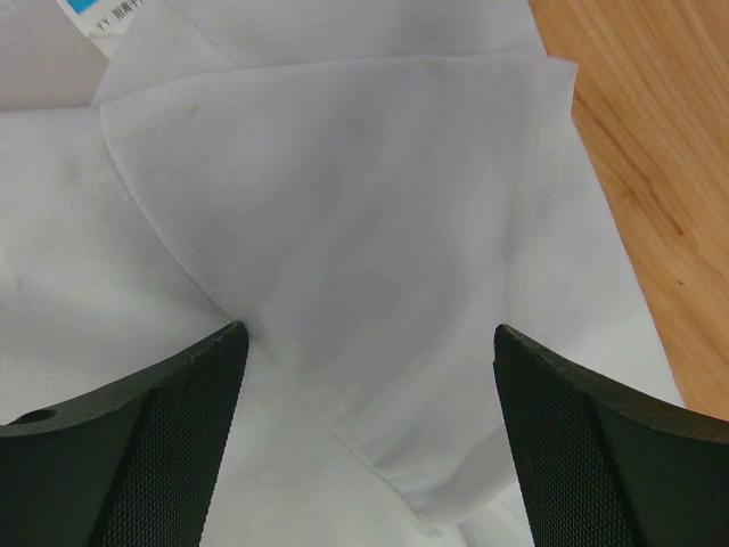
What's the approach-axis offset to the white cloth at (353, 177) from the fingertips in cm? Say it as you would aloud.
four centimetres
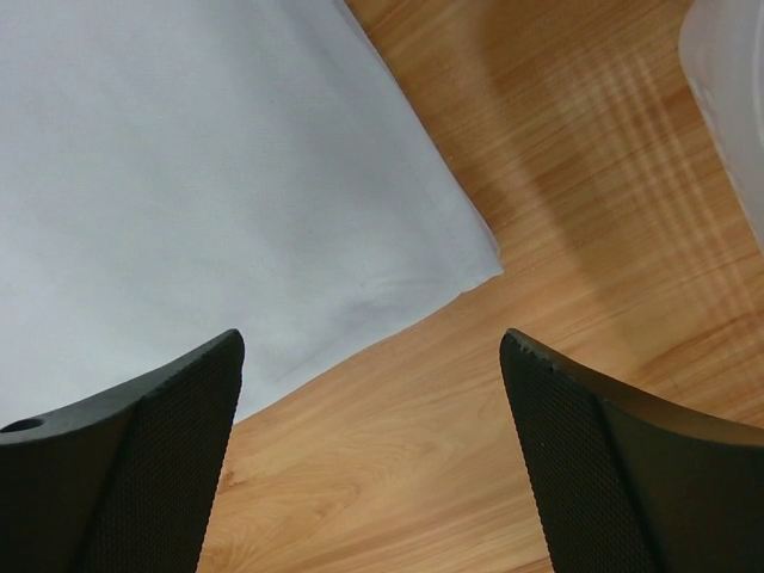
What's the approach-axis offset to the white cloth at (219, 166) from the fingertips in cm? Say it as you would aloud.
six centimetres
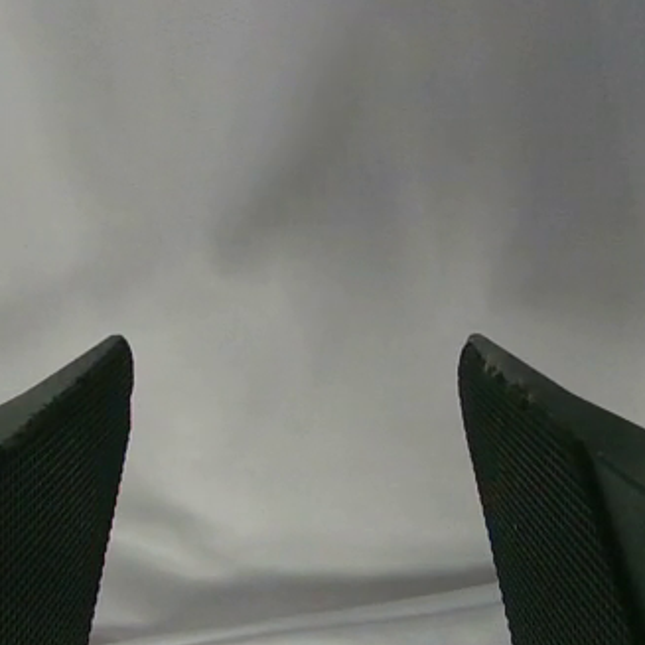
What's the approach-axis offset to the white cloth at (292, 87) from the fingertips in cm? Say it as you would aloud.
four centimetres
